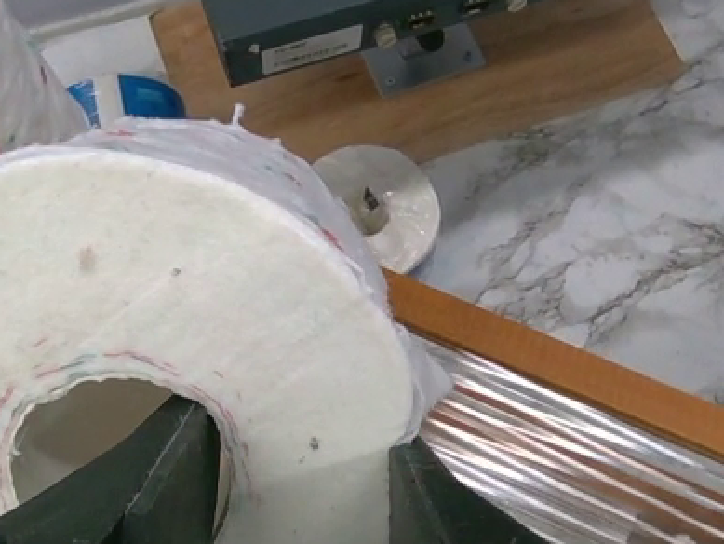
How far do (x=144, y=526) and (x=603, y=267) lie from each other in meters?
0.585

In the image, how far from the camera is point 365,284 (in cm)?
12.5

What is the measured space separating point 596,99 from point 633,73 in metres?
0.042

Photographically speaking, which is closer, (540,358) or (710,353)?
(540,358)

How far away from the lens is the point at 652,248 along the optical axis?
0.632 metres

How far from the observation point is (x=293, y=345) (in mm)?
124

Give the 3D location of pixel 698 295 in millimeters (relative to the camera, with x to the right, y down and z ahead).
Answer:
(283, 20, 619)

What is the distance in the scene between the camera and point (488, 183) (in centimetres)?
64.9

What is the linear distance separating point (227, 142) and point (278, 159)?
11mm

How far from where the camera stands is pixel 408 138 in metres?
0.648

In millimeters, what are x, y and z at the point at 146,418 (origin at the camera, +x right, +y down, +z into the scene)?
(-41, 28, 135)

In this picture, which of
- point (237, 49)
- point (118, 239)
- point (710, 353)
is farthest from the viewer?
point (710, 353)

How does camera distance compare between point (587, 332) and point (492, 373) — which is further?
point (587, 332)

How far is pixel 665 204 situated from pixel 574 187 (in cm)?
8.0

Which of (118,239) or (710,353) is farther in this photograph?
(710,353)

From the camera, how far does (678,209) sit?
0.646 m

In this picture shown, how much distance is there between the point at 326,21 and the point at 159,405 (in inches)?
9.77

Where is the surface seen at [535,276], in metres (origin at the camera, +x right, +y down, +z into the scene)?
(0.145, 0.005, 0.620)

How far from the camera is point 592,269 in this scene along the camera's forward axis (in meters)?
0.624

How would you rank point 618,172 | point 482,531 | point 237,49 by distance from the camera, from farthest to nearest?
point 618,172
point 237,49
point 482,531

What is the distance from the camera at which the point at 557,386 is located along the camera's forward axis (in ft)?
0.945

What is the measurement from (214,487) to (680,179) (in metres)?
0.621

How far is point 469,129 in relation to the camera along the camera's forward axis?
657mm
